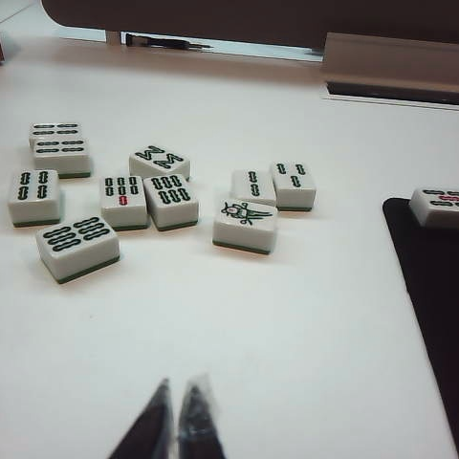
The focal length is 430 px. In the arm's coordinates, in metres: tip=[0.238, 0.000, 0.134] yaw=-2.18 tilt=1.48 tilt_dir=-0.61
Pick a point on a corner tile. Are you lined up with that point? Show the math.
Corner tile: at (448, 207)
Spot straight below the gripper: below the picture
Offset right in the picture ~ 0.185 m
Offset up in the picture ~ 0.233 m
Picture right, in the arm's axes = (cos(yaw), sin(yaw)) = (cos(-2.18), sin(-2.18)) = (-0.572, -0.820)
Picture up, in the arm's axes = (-sin(yaw), cos(yaw)) = (0.820, -0.572)
Move = offset right * picture right + offset up * picture up = 0.185 * (-0.572, -0.820) + 0.233 * (0.820, -0.572) = (0.085, -0.285) m
New position = tip + move = (0.238, 0.000) + (0.085, -0.285) = (0.323, -0.285) m
Length of the move = sqrt(0.085**2 + (-0.285)**2) = 0.297 m
Lined up (within 0.02 m)? 0.297 >= 0.02, so no
